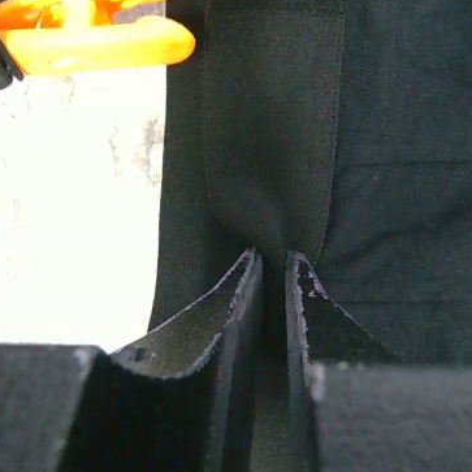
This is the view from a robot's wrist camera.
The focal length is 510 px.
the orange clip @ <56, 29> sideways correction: left 0.05 m
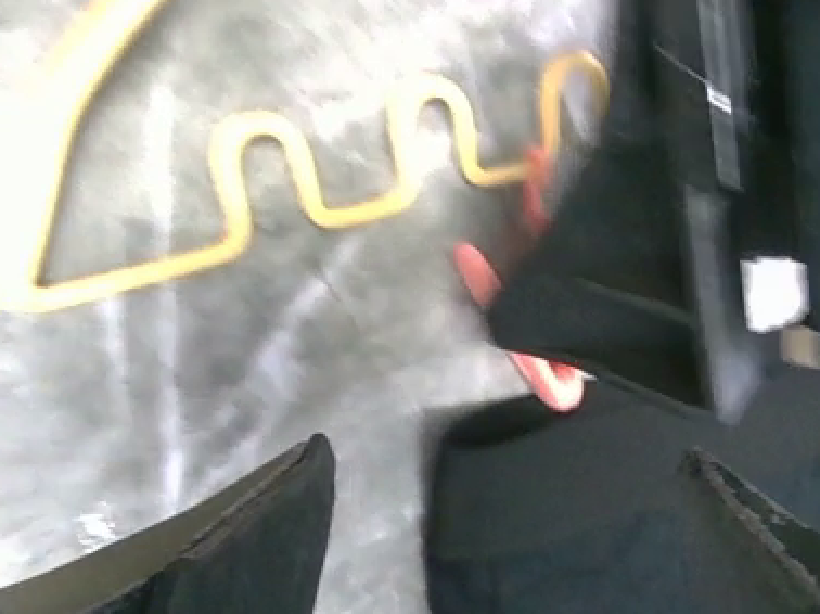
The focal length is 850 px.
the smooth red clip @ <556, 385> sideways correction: right 0.01 m
